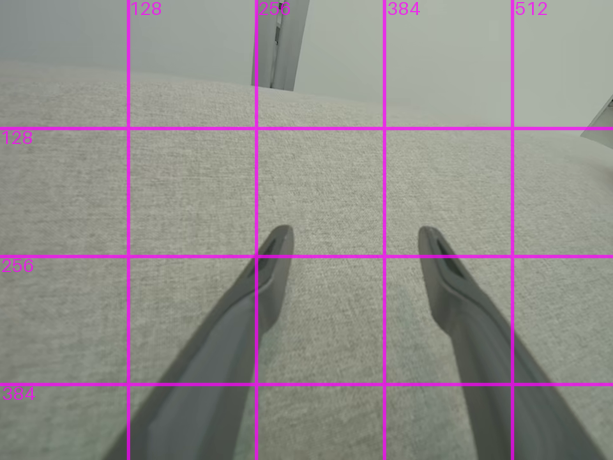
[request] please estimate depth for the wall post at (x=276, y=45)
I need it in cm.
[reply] 51.2 centimeters
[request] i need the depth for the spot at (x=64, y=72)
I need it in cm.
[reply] 21.1 centimeters
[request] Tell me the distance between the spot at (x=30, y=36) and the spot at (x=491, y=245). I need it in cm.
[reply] 59.4 centimeters
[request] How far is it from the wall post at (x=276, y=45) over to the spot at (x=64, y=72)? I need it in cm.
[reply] 38.0 centimeters
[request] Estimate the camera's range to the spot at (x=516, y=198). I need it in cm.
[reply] 20.0 centimeters
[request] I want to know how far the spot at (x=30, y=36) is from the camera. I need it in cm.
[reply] 42.2 centimeters
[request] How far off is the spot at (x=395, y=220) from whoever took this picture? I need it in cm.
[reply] 15.4 centimeters
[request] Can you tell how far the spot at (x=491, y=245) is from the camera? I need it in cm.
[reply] 15.6 centimeters
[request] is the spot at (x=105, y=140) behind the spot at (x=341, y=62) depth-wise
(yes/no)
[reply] no
